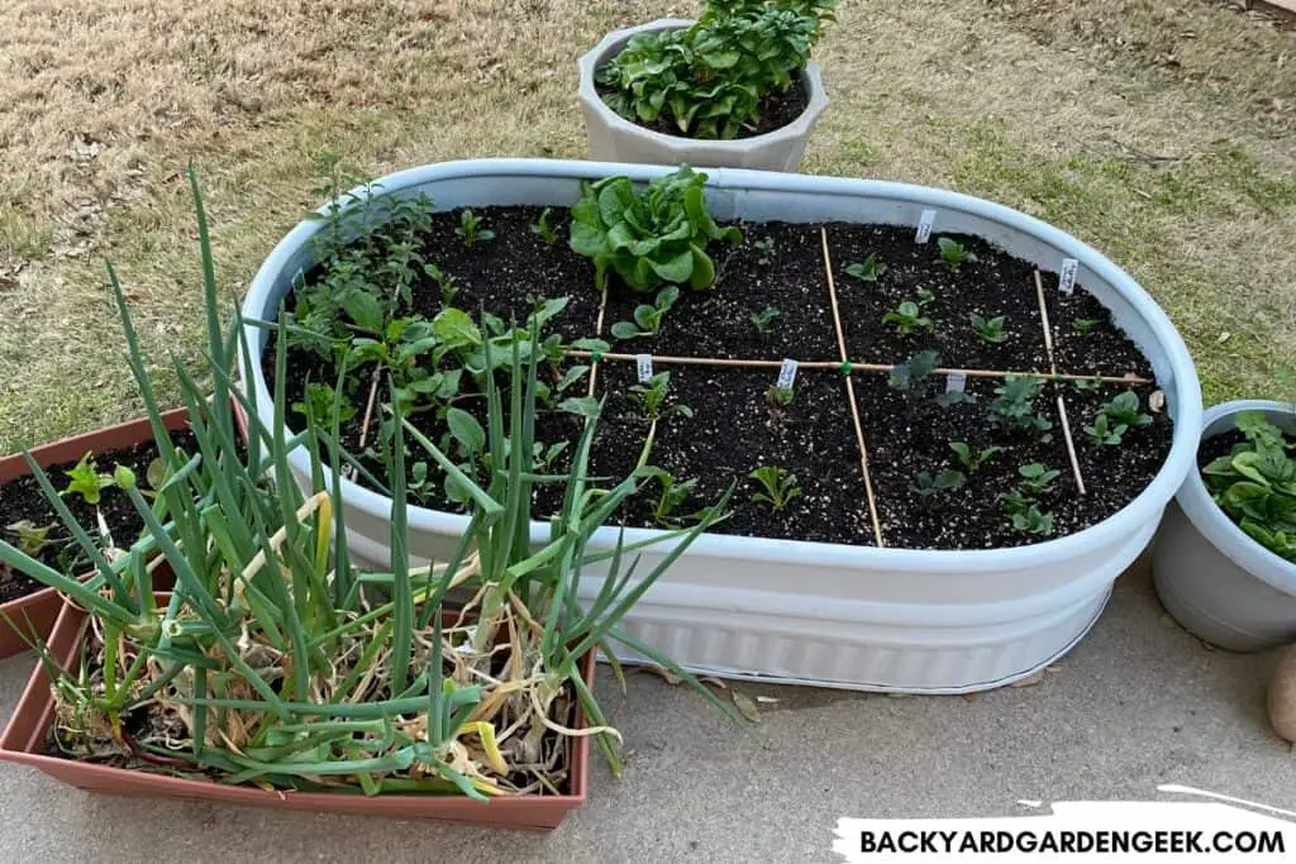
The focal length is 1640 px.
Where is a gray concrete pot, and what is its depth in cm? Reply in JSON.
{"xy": [687, 151], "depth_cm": 240.9}
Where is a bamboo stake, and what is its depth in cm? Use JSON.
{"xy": [857, 370], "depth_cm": 214.5}
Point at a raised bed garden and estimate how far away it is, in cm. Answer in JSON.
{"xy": [827, 426], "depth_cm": 208.1}
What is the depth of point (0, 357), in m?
2.408
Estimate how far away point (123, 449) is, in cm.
213.9
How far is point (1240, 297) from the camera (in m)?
2.665
